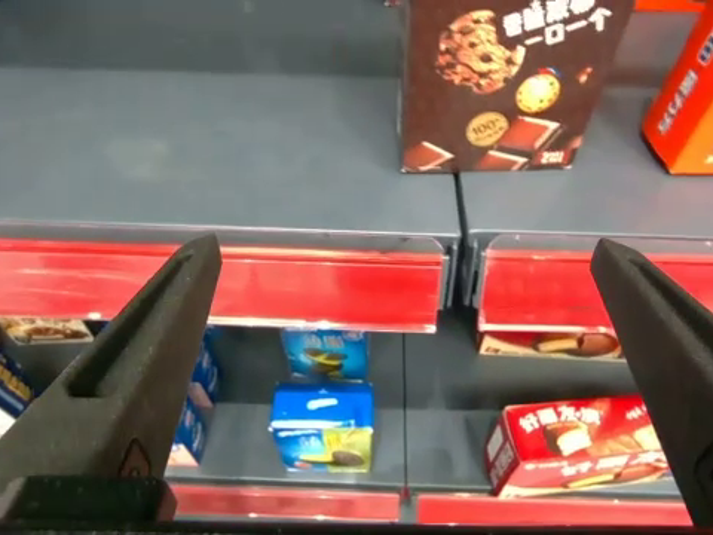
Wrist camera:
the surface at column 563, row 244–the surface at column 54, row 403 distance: 8.1 in
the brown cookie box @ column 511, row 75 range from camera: 8.3 in
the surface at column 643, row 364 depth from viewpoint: 3.9 in
